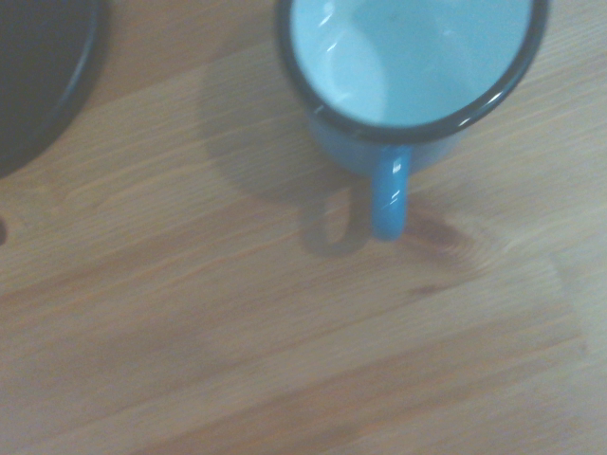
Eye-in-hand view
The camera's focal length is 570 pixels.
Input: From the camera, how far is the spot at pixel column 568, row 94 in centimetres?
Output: Maybe 26.5 centimeters.
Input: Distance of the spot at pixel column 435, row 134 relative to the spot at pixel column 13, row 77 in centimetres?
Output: Close to 20.3 centimeters.
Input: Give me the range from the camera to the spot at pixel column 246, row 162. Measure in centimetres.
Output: Looks like 27.4 centimeters.
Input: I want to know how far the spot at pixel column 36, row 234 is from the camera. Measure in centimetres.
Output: About 27.8 centimeters from the camera.
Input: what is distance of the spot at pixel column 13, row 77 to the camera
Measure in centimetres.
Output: The depth is 27.7 centimeters.
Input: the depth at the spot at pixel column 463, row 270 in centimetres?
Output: 26.1 centimeters.
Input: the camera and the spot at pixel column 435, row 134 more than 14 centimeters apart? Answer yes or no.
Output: yes
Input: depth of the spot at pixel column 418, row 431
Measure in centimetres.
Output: The depth is 25.5 centimeters.
